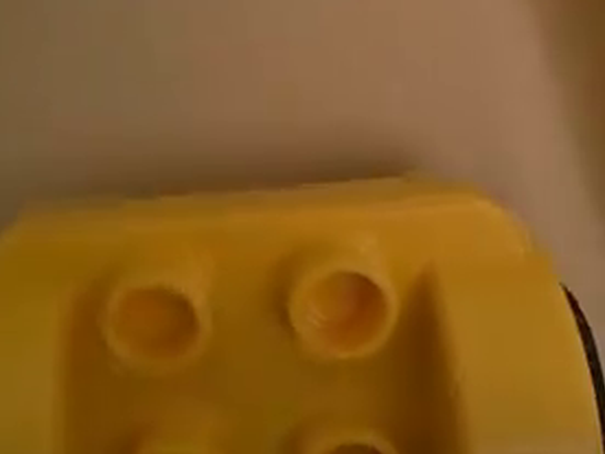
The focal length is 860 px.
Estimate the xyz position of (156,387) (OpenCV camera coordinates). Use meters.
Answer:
(-0.013, 0.014, 0.076)

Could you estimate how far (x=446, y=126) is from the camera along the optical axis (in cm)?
9.5

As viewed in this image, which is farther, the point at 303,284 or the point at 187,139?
the point at 187,139

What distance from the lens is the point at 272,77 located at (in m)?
0.092

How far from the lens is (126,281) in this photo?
0.073 m

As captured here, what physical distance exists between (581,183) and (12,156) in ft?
0.209

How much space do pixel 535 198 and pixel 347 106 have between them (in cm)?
2.4

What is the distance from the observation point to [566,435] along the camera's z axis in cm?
7.2

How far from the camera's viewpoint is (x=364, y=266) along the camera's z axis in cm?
7.4

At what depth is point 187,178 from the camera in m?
0.095

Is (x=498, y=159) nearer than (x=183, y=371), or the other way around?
(x=183, y=371)

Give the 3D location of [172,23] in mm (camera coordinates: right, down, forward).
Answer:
(-14, -22, 90)

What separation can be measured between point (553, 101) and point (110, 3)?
0.162ft

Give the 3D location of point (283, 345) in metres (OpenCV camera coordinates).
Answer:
(-0.002, 0.010, 0.076)

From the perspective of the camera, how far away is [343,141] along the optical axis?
0.095 m

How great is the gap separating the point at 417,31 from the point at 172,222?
35 millimetres

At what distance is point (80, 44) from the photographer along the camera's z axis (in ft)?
0.294

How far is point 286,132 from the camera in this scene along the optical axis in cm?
9.4

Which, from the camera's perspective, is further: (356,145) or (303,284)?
(356,145)

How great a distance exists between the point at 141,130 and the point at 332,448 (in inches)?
1.56

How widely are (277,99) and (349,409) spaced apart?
3.4 centimetres
